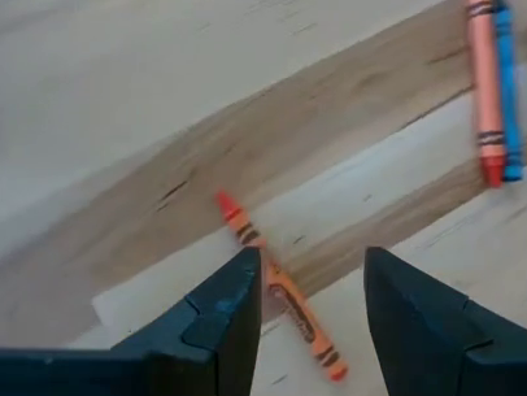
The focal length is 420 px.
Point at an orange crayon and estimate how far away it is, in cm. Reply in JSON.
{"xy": [279, 288], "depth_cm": 17.7}
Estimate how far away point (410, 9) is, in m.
0.193
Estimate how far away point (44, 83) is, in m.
0.167
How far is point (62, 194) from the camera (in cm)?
16.6
